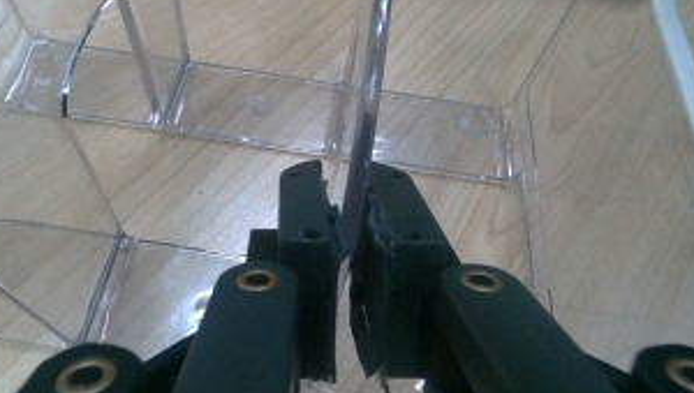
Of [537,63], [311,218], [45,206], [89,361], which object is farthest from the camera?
[537,63]

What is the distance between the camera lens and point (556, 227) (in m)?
0.22

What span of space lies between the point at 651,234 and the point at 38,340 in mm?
247

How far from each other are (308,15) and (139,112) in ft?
0.34

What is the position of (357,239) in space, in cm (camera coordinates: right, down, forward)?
(0.2, 0.8, 9.9)

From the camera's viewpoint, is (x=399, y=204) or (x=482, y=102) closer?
(x=399, y=204)

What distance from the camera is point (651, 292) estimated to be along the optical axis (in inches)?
8.22

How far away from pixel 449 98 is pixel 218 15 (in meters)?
0.13

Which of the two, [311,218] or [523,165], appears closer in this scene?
[311,218]

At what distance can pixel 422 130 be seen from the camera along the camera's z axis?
0.783 feet

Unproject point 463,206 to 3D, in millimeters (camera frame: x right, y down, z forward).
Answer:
(49, 5, 220)

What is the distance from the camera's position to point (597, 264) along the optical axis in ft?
0.70

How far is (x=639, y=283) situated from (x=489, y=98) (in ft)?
0.35

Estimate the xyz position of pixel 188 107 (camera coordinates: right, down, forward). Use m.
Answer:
(-0.074, -0.041, 0.228)

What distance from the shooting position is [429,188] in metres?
0.22

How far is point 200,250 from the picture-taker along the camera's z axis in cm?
19.3

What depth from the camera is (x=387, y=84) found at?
0.825 feet

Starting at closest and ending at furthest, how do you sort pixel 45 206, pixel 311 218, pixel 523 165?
pixel 311 218, pixel 45 206, pixel 523 165

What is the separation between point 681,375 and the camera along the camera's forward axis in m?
0.06

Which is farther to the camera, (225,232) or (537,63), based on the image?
(537,63)

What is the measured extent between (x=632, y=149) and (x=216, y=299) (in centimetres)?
23.6

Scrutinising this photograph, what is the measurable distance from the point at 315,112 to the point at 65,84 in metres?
0.11

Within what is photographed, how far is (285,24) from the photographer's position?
265 millimetres
